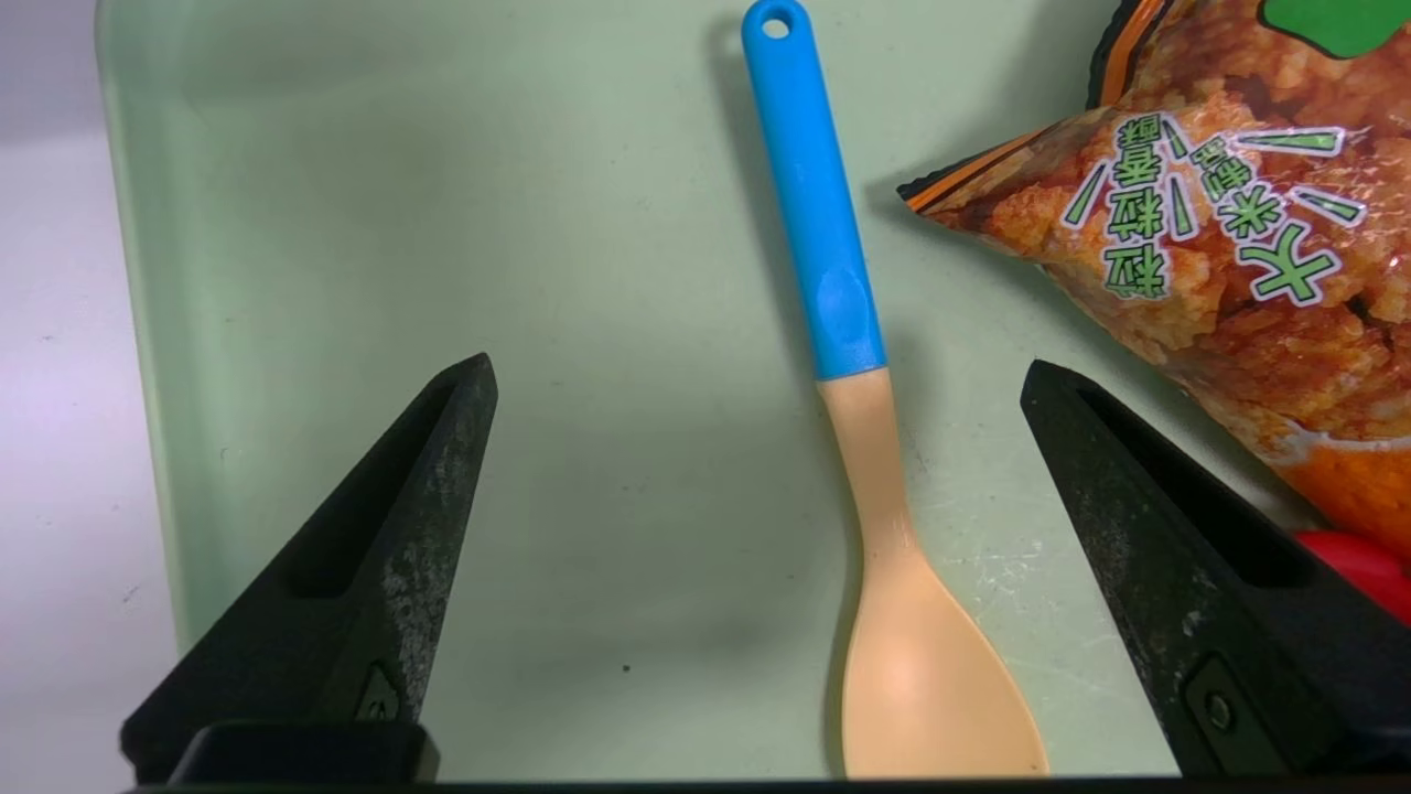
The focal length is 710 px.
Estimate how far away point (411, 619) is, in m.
0.084
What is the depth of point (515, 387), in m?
0.157
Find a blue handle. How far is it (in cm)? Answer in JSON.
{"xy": [786, 73], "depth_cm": 13.8}
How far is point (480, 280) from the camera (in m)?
0.158
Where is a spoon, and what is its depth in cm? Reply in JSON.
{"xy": [938, 720], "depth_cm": 15.1}
